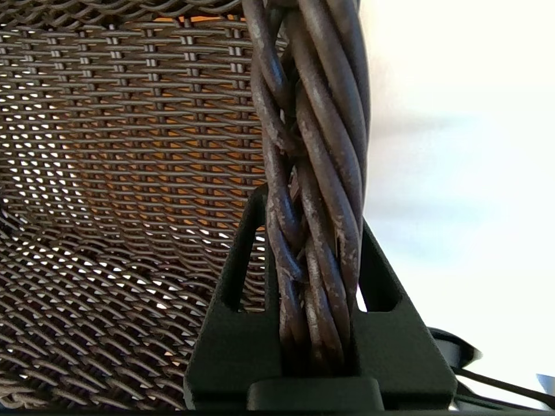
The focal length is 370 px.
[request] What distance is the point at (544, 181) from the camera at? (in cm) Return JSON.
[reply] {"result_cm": 27.3}
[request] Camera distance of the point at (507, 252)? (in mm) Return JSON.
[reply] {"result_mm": 299}
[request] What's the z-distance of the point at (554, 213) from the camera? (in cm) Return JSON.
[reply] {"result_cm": 27.6}
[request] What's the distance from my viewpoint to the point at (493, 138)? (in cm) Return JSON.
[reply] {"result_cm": 28.1}
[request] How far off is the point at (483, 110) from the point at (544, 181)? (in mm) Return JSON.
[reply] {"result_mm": 66}
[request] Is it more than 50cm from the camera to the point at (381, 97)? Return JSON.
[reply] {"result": false}
